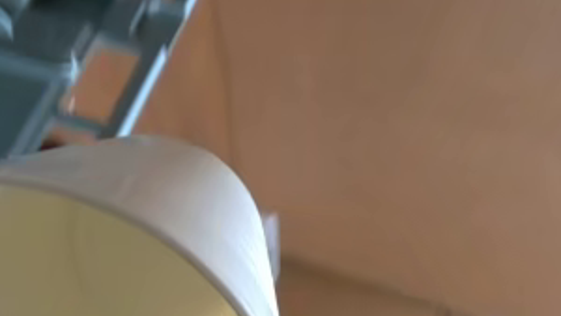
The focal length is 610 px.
The estimated depth of pixel column 206, row 105 from the camera is 76.3 cm.
From the lens, pixel column 533, row 225 is about 88.1 cm away.
In this image, the depth of pixel column 431, row 230 is roughly 102.2 cm.
The distance from the camera to pixel column 302, row 303 is 138.9 cm.
The picture puts pixel column 376, row 43 at a depth of 66.9 cm.
Seen from the camera, pixel column 292, row 292 lies at a depth of 140.0 cm.
Seen from the camera, pixel column 509, row 98 lies at a depth of 66.5 cm.
Taking depth into account, pixel column 302, row 303 and pixel column 376, row 43 are 85.6 cm apart.
